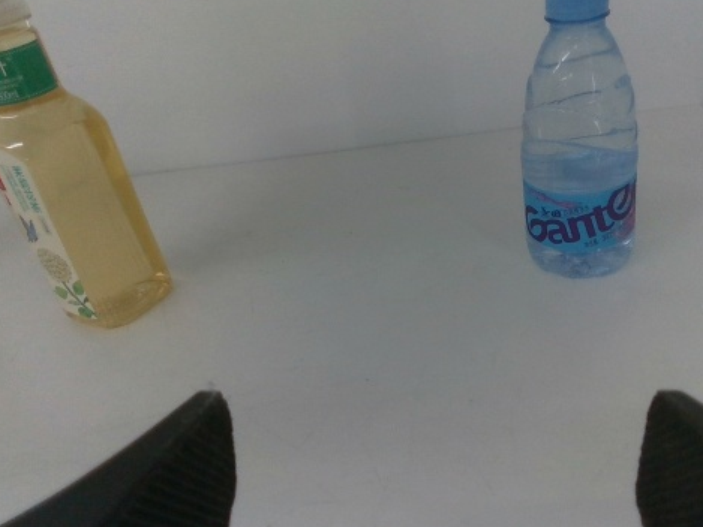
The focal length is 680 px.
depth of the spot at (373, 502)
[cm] 29 cm
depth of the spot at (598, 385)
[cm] 32 cm
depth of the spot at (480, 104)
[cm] 60 cm
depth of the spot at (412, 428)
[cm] 32 cm
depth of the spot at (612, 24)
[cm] 56 cm
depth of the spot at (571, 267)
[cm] 40 cm
